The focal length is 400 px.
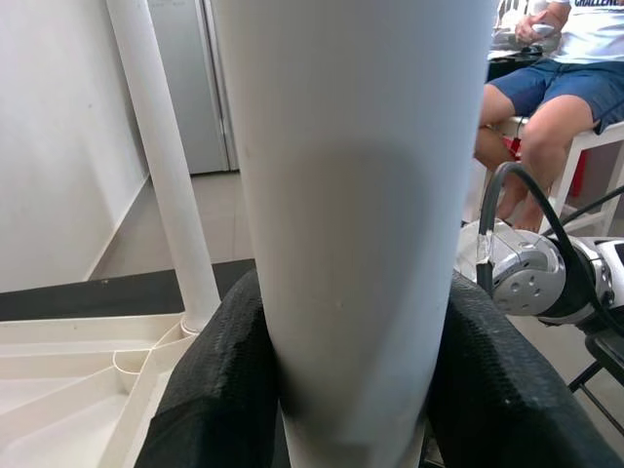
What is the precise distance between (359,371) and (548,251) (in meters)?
0.242

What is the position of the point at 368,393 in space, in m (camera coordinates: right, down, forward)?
(0.009, 0.026, 0.064)

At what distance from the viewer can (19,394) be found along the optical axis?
39.1 cm

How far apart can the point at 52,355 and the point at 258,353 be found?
45.9cm

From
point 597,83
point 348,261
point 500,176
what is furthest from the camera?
point 597,83

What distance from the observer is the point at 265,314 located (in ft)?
0.222

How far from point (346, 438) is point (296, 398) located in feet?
0.036

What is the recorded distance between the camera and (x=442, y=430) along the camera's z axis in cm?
6.4

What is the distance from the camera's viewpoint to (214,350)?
61mm

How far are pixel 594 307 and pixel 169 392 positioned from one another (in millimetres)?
313

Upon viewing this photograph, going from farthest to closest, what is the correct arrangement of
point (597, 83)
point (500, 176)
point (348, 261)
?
point (597, 83), point (500, 176), point (348, 261)

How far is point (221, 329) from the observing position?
0.065 metres

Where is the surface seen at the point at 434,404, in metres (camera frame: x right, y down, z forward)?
(0.021, 0.030, 0.069)

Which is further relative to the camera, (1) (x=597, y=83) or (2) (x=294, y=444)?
(1) (x=597, y=83)

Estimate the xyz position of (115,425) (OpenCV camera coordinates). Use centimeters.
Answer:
(-17.6, 17.2, 34.6)

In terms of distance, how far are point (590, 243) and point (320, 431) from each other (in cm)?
30.5

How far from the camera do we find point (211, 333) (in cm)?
6.5

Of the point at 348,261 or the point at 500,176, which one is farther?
the point at 500,176

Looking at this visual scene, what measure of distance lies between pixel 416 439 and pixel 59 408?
0.417 metres

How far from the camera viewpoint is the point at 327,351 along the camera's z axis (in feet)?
0.199

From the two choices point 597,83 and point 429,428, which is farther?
point 597,83

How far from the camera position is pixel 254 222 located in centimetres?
6.0

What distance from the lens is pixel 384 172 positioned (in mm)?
59
